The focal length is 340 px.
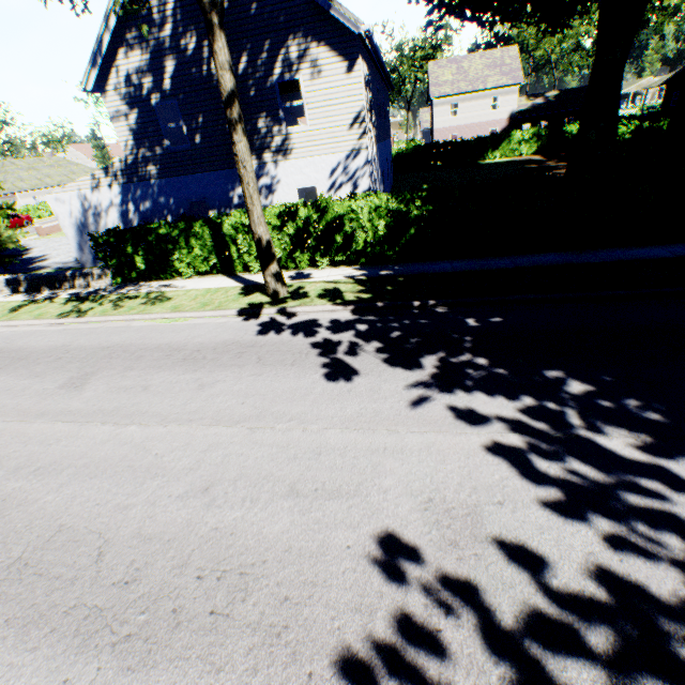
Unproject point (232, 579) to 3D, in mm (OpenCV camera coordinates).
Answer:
(-1201, 2596, 3750)

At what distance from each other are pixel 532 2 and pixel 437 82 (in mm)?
31425

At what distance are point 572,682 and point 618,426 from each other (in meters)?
3.28

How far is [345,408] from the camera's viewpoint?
5883mm

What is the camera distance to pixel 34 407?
7164 millimetres

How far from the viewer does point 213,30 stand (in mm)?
7355

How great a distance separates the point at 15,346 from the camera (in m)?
10.1

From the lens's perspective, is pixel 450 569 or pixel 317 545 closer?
pixel 450 569

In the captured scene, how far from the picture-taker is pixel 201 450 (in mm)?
5477

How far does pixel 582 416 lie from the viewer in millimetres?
5039

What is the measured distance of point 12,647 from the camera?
11.4 ft

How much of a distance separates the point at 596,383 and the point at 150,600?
6.84 meters

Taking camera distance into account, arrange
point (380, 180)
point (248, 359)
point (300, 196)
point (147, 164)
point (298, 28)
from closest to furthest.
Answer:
1. point (248, 359)
2. point (298, 28)
3. point (147, 164)
4. point (380, 180)
5. point (300, 196)

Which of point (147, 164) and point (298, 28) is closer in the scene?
point (298, 28)

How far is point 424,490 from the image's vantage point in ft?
14.3

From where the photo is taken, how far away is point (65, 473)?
542cm

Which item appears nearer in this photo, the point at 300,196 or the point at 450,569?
the point at 450,569

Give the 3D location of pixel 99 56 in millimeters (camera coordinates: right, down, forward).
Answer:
(-8803, -10351, 12383)

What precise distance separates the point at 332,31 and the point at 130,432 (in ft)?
44.0

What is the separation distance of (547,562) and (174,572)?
403 centimetres

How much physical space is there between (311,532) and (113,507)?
288cm

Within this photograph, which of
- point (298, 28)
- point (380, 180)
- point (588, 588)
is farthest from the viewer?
point (380, 180)

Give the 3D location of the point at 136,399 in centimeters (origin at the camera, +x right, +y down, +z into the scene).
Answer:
(-416, 116, 692)
